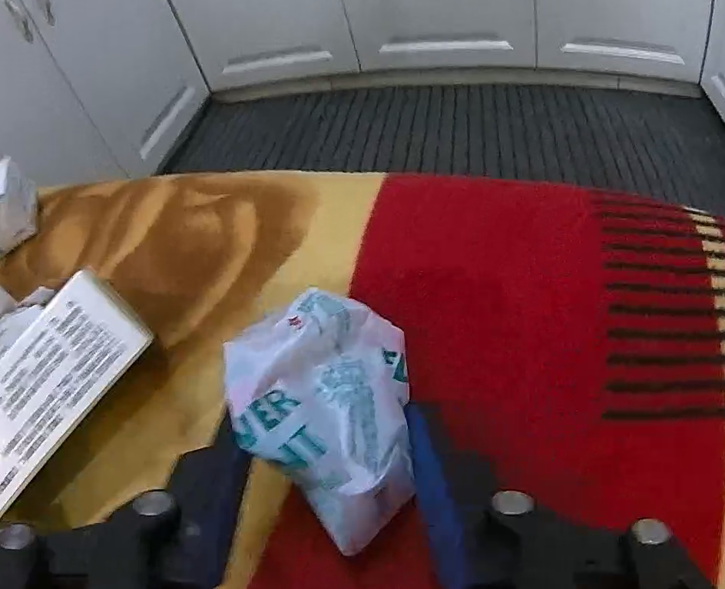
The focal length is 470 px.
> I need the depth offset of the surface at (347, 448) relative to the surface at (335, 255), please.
Just about -6.8 cm.
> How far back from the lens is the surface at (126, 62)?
Approximately 89.6 cm.
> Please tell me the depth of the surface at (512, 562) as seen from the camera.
Maybe 6.9 cm.
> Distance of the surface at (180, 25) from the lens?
Estimated at 107.3 cm.
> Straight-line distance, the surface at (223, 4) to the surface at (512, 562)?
~128.9 cm
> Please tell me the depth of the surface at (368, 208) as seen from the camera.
The camera is 17.7 cm from the surface at (368, 208).
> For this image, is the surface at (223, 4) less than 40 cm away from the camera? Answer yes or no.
no
